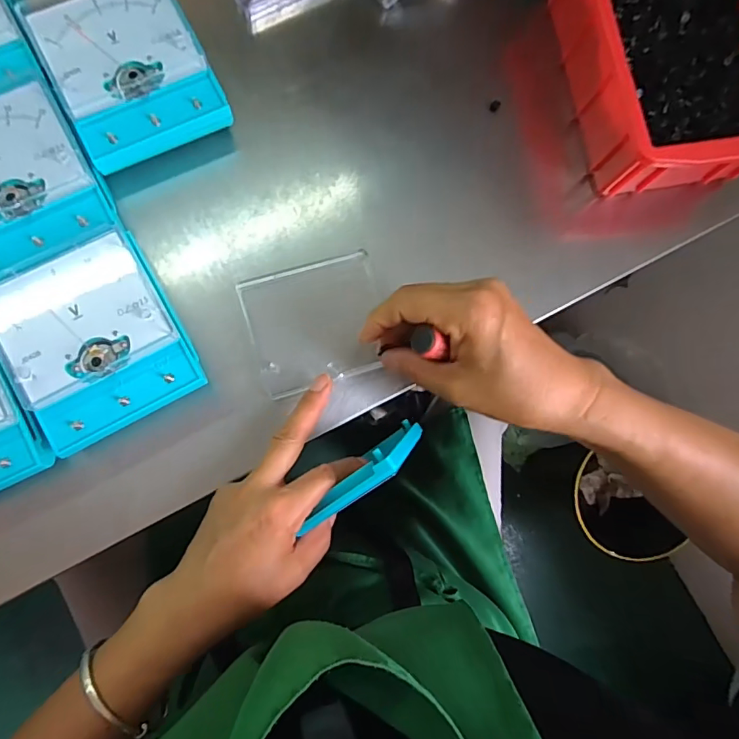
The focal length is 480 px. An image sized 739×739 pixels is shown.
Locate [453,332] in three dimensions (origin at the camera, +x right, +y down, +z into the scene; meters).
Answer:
(0.044, -0.018, 0.261)

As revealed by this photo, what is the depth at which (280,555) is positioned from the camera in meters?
0.275

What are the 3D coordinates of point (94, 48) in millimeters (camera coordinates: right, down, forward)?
(-183, -211, 321)

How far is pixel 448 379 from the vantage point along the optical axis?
277mm

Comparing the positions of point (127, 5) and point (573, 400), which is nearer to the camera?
point (573, 400)

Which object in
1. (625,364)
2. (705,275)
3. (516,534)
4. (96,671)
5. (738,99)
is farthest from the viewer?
(516,534)

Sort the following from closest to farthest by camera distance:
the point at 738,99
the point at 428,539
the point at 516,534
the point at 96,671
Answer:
1. the point at 96,671
2. the point at 738,99
3. the point at 428,539
4. the point at 516,534

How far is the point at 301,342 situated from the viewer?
13.55 inches

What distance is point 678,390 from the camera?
81.1 centimetres

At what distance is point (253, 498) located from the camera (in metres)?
0.278

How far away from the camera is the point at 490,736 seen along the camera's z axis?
203 mm

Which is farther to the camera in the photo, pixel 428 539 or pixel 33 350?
pixel 428 539

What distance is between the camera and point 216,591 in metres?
0.259

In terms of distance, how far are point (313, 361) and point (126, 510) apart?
0.164 meters

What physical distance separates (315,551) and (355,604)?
0.110 m

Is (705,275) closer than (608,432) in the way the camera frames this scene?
No

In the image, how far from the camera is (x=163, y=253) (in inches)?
13.26

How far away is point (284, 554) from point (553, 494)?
0.957 meters

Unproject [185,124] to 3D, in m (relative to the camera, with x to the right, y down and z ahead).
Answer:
(-0.127, -0.166, 0.333)

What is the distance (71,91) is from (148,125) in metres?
0.051

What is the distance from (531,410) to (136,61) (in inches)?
13.25

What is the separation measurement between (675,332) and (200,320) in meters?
0.725

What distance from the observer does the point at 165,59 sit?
12.96 inches
